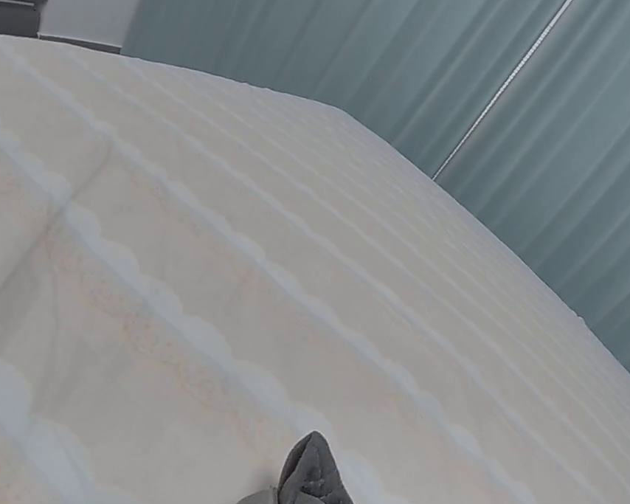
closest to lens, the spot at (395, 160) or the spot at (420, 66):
spot at (395, 160)
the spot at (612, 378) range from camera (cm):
63.0
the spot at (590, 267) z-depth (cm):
116.7
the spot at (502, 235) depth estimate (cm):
127.4
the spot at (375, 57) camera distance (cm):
132.6
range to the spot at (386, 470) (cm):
15.1
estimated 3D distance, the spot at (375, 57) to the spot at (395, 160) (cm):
65.1
